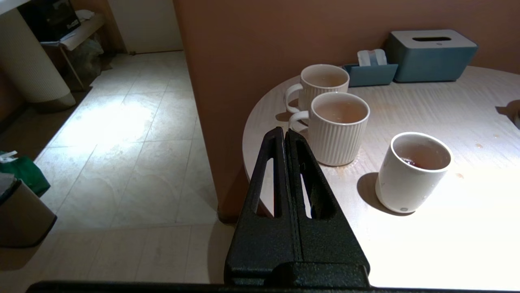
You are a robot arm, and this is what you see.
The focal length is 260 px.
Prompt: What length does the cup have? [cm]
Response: Approximately 11.9 cm

